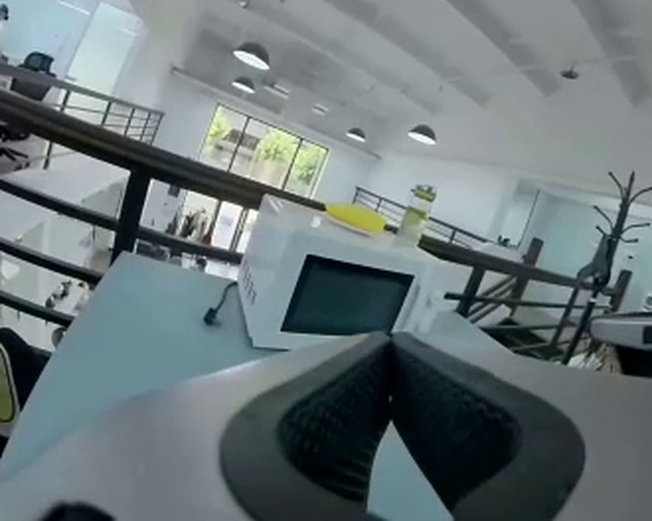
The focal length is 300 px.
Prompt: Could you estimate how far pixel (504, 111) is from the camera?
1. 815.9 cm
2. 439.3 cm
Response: 2.

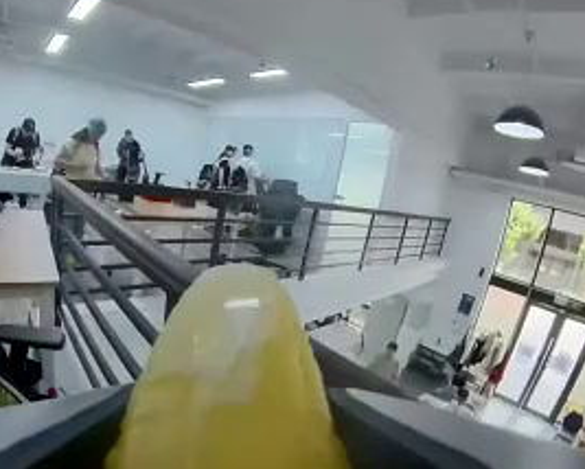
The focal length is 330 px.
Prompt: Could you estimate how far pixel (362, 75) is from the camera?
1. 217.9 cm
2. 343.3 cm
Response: 2.

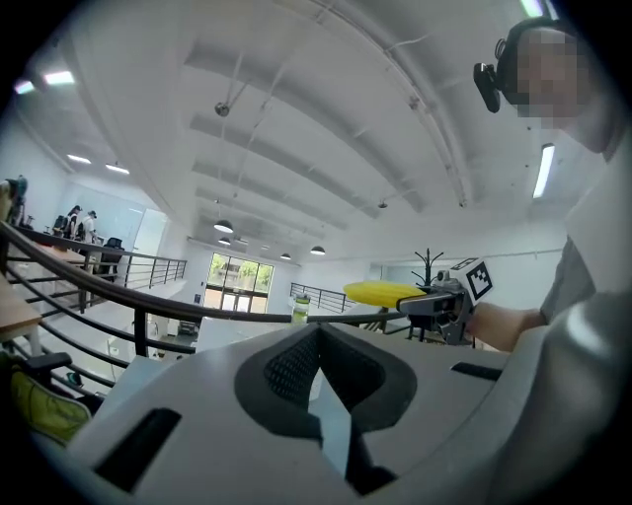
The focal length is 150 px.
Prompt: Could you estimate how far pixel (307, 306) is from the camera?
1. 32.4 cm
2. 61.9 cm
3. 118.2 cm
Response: 2.

